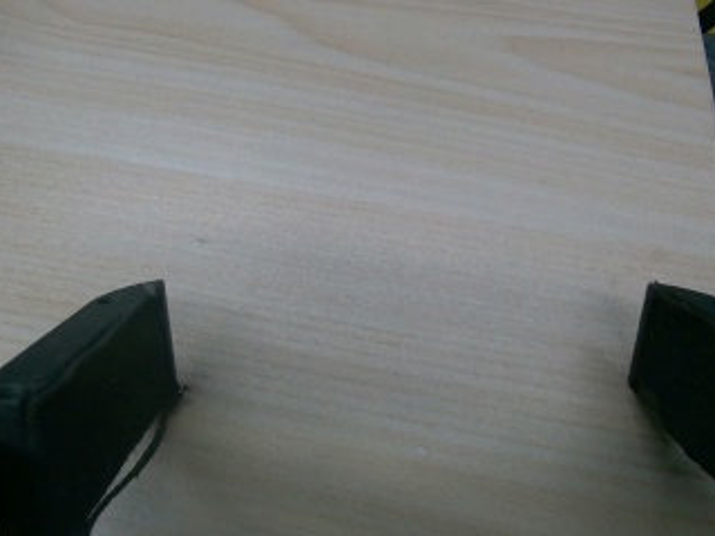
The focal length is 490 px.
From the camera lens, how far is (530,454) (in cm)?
10.9

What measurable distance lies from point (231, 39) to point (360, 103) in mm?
53

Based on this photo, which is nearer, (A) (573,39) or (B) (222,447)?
(B) (222,447)

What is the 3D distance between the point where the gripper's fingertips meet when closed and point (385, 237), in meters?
0.025

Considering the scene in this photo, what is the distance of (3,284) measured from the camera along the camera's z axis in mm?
126

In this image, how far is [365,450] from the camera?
4.31 inches

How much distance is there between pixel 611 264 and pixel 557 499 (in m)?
0.062

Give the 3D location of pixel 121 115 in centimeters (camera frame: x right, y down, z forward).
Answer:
(-7.4, -4.8, 15.1)

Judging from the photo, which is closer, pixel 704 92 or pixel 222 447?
pixel 222 447

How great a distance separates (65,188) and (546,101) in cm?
14.8

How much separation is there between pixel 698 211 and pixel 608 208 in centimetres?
2.6

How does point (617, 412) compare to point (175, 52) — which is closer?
point (617, 412)

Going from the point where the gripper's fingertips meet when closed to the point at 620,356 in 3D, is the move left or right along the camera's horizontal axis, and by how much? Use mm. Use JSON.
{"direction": "right", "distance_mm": 56}

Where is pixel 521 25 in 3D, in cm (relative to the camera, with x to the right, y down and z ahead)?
(5.8, -8.5, 16.9)

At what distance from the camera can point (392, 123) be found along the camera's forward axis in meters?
0.150

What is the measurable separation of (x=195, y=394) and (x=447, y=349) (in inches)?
2.42

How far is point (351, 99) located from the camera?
15.5 cm

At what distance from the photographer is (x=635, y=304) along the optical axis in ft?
0.410

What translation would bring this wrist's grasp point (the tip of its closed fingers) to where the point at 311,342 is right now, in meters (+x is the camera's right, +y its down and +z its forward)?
(-0.020, 0.012, 0.008)

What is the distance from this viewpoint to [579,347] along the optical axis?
0.120 meters

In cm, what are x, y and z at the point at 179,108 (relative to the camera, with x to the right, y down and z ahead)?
(-5.6, -5.0, 15.3)

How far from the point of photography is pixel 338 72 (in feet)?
0.523

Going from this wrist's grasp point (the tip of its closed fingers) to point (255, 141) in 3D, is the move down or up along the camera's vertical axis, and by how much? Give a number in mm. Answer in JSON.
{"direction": "up", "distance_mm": 45}

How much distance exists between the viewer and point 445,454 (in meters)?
0.109

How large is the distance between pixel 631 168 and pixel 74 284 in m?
0.160
